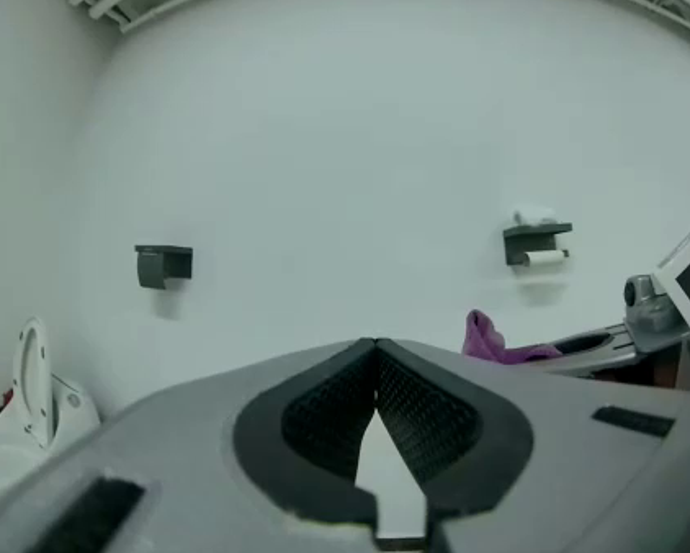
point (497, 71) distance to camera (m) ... 0.565
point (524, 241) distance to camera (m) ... 0.534
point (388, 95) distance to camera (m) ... 0.639
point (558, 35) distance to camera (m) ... 0.486
